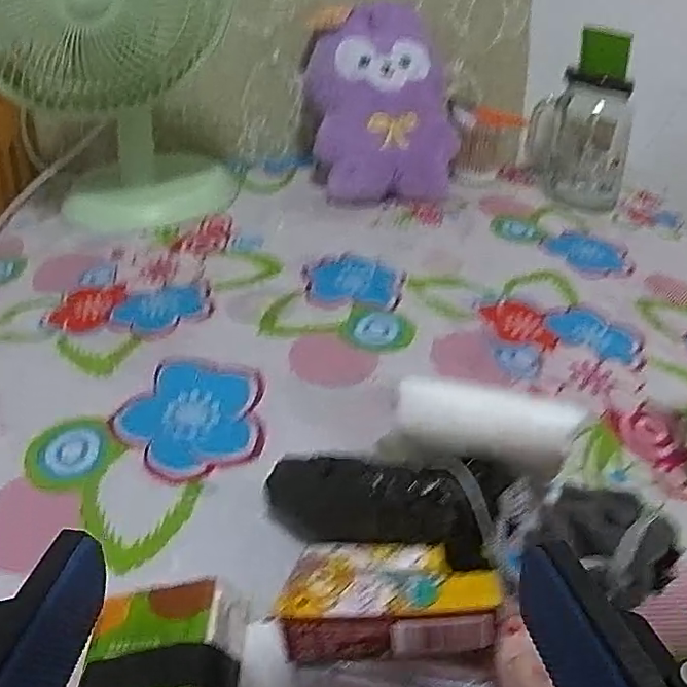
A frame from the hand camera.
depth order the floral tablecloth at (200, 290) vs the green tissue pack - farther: The floral tablecloth.
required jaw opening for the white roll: 24 mm.
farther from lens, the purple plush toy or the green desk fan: The purple plush toy.
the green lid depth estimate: 504 mm.
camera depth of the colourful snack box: 195 mm.
